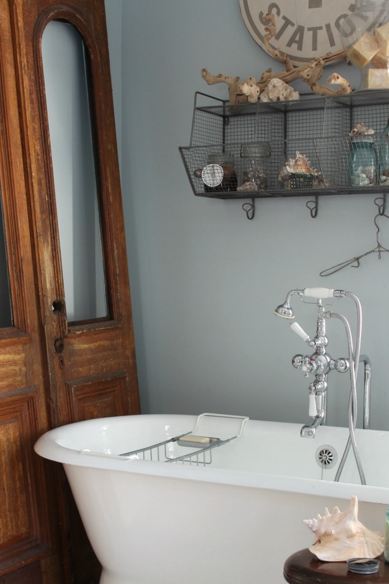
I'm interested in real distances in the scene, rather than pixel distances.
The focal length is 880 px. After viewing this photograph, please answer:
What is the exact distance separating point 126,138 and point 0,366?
1265mm

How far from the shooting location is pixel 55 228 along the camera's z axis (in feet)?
10.3

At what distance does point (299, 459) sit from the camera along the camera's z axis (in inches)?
117

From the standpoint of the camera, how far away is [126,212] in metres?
3.71

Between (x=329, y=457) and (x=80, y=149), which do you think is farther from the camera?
(x=80, y=149)

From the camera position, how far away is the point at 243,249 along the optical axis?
11.3 ft

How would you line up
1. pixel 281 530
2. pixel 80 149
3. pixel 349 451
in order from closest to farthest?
pixel 281 530, pixel 349 451, pixel 80 149

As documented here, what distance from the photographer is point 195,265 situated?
11.7 feet

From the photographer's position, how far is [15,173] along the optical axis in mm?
3011

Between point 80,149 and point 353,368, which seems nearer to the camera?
point 353,368

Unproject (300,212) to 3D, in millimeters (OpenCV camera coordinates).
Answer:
(398, -297, 3322)

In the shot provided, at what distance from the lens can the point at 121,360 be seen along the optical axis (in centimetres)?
344

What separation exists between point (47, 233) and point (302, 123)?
1.01 meters

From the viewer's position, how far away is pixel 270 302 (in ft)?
11.1

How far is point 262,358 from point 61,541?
1.03 metres

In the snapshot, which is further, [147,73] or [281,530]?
[147,73]

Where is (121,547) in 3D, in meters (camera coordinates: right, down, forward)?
(-0.23, 0.78, 2.66)

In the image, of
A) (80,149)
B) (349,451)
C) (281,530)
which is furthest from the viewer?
(80,149)

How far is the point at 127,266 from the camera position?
3554 millimetres

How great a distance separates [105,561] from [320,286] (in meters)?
1.28

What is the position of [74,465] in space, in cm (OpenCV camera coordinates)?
(-37, 54, 268)

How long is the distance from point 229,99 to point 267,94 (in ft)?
0.93

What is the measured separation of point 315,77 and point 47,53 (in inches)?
38.8
